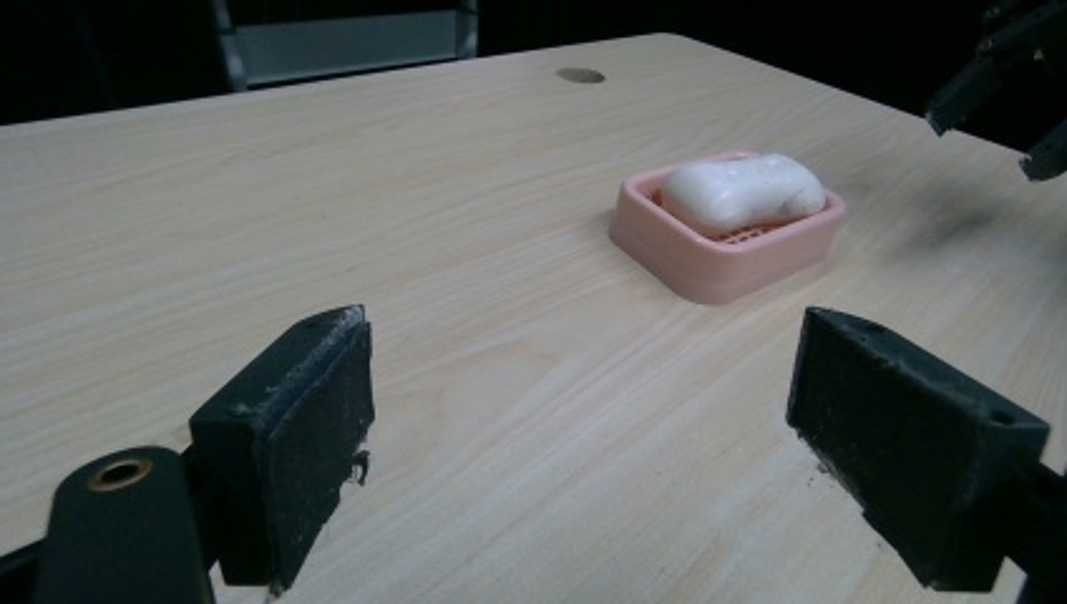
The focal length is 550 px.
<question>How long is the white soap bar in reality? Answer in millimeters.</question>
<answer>91 millimetres.</answer>
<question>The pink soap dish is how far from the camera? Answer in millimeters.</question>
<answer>275 millimetres.</answer>
